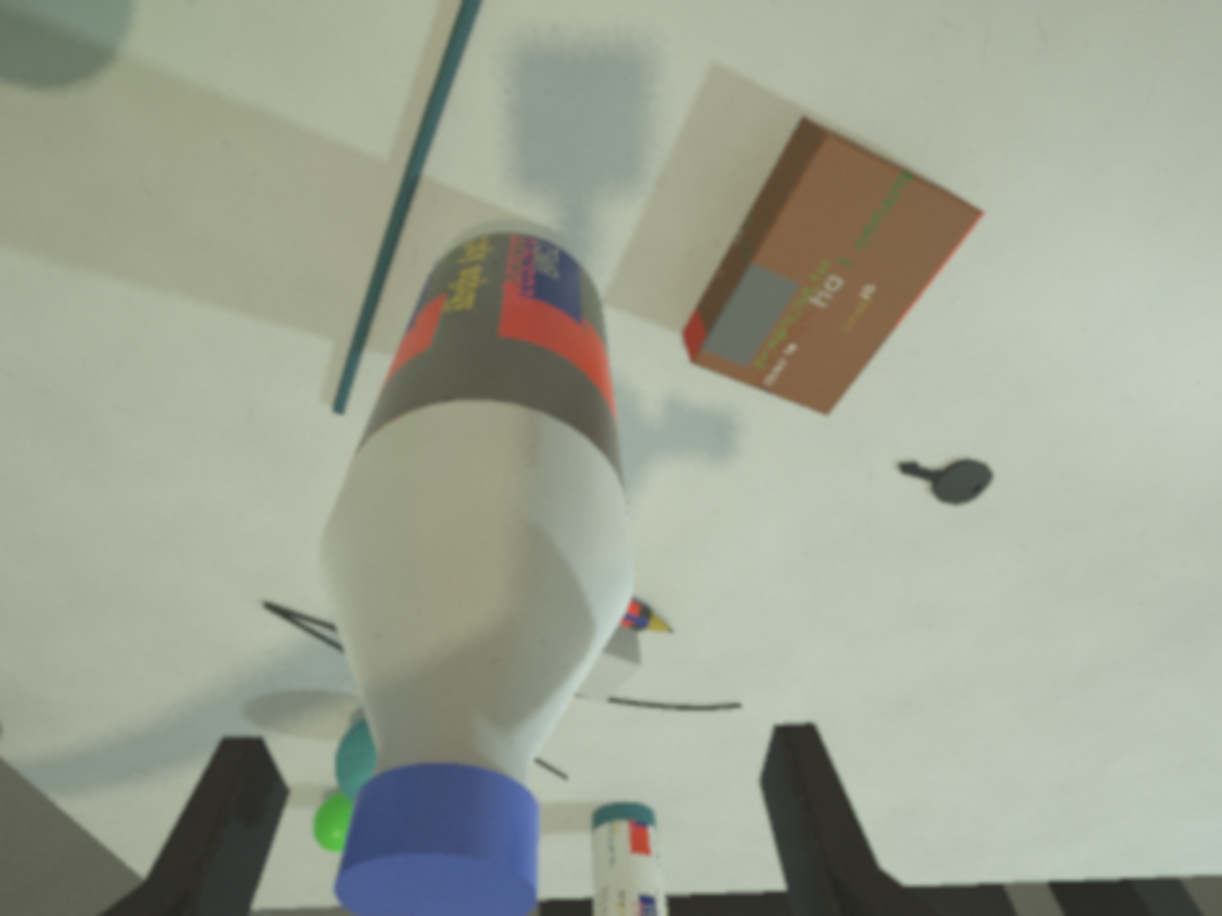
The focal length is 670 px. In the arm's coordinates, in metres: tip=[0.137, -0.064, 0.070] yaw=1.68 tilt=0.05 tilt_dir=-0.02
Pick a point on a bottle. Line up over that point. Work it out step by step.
Bottle: at (476, 574)
Where the gripper would land: (532, 528)
Error right in the picture ≈ -0.007 m
Error up in the picture ≈ 0.026 m (measured parallel to the ground, though from here the point appears below the landing spot)
Picture right, in the arm's axes = (cos(yaw), sin(yaw)) = (cos(1.68), sin(1.68)) = (-0.109, 0.994)
Picture up, in the arm's axes = (-sin(yaw), cos(yaw)) = (-0.994, -0.109)
Move = error right × picture right + error up × picture up = -0.007 × (-0.109, 0.994) + 0.026 × (-0.994, -0.109) = (-0.025, -0.010) m
Goal = tip + move = (0.137, -0.064) + (-0.025, -0.010) = (0.112, -0.074) m
Length of the move = √((-0.025)² + (-0.010)²) = 0.027 m
Lined up before moving (within 0.02 m)? 0.027 ≥ 0.02, so no
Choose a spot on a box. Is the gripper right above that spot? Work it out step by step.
Box: at (823, 268)
Where the gripper would land: (532, 528)
Error right in the picture ≈ 0.096 m
Error up in the picture ≈ 0.027 m
Picture right, in the arm's axes = (cos(yaw), sin(yaw)) = (cos(1.68), sin(1.68)) = (-0.109, 0.994)
Picture up, in the arm's axes = (-sin(yaw), cos(yaw)) = (-0.994, -0.109)
Move = error right × picture right + error up × picture up = 0.096 × (-0.109, 0.994) + 0.027 × (-0.994, -0.109) = (-0.037, 0.092) m
Goal = tip + move = (0.137, -0.064) + (-0.037, 0.092) = (0.100, 0.028) m
Length of the move = √((-0.037)² + 0.092²) = 0.099 m
Lined up (within 0.02 m)? 0.099 ≥ 0.02, so no
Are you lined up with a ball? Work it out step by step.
Ball: at (333, 823)
Where the gripper would land: (532, 528)
Error right in the picture ≈ -0.165 m
Error up in the picture ≈ -0.362 m
Picture right, in the arm's axes = (cos(yaw), sin(yaw)) = (cos(1.68), sin(1.68)) = (-0.109, 0.994)
Picture up, in the arm's axes = (-sin(yaw), cos(yaw)) = (-0.994, -0.109)
Move = error right × picture right + error up × picture up = -0.165 × (-0.109, 0.994) + (-0.362) × (-0.994, -0.109) = (0.378, -0.125) m
Goal = tip + move = (0.137, -0.064) + (0.378, -0.125) = (0.515, -0.189) m
Length of the move = √(0.378² + (-0.125)²) = 0.398 m
Lined up (within 0.02 m)? 0.398 ≥ 0.02, so no
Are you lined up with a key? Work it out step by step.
Key: at (953, 478)
Where the gripper would land: (532, 528)
Error right in the picture ≈ 0.188 m
Error up in the picture ≈ -0.084 m (measured parallel to the ground, though from here the point appears above the landing spot)
Picture right, in the arm's axes = (cos(yaw), sin(yaw)) = (cos(1.68), sin(1.68)) = (-0.109, 0.994)
Picture up, in the arm's axes = (-sin(yaw), cos(yaw)) = (-0.994, -0.109)
Move = error right × picture right + error up × picture up = 0.188 × (-0.109, 0.994) + (-0.084) × (-0.994, -0.109) = (0.063, 0.196) m
Goal = tip + move = (0.137, -0.064) + (0.063, 0.196) = (0.200, 0.132) m
Length of the move = √(0.063² + 0.196²) = 0.206 m
Lined up (within 0.02 m)? 0.206 ≥ 0.02, so no
